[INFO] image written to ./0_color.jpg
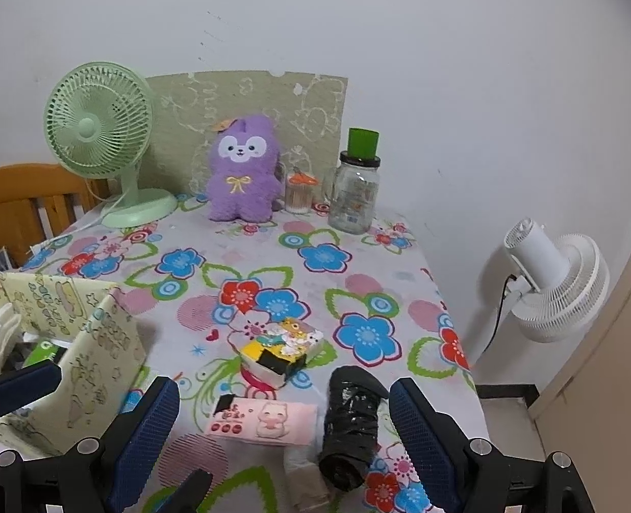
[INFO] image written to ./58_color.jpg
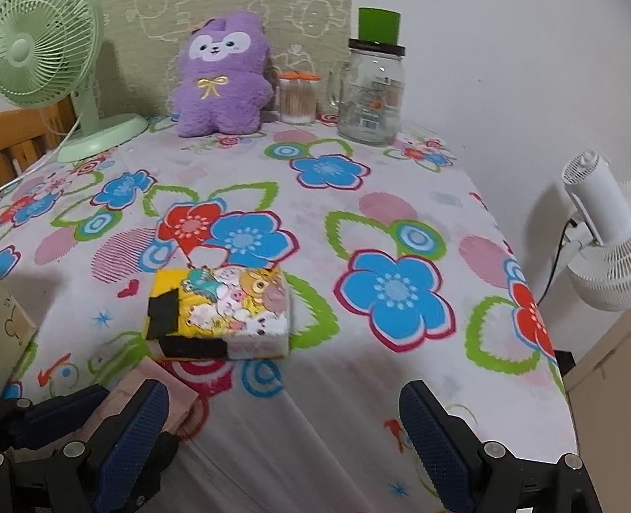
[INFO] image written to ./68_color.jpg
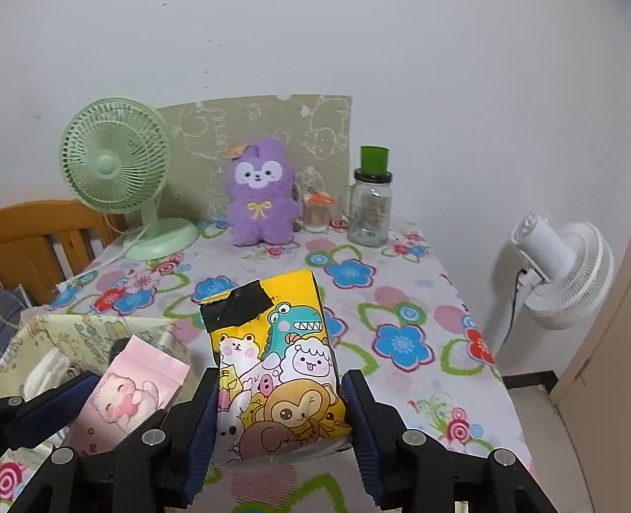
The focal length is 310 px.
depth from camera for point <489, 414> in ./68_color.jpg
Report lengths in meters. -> 0.278
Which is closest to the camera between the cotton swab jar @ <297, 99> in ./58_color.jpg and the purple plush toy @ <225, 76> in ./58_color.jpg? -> purple plush toy
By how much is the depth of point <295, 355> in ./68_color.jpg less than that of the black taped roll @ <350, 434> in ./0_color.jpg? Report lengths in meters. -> 0.111
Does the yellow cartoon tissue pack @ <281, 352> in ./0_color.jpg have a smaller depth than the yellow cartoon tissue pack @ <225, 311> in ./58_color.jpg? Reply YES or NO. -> NO
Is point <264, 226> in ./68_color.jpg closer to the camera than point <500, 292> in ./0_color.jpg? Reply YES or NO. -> YES
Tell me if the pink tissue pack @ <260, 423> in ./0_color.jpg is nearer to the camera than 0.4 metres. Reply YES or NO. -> YES
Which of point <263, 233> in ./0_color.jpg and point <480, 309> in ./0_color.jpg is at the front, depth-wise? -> point <263, 233> in ./0_color.jpg
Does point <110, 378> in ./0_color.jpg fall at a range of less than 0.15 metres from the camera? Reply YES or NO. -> NO
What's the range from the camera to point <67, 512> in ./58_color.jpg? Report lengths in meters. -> 0.033
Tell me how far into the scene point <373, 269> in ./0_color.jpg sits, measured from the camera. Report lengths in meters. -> 0.483
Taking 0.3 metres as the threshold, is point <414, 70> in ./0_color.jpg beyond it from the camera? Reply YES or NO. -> YES
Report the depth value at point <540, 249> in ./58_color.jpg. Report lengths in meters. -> 0.635
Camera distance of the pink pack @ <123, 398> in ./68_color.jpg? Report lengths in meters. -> 0.111
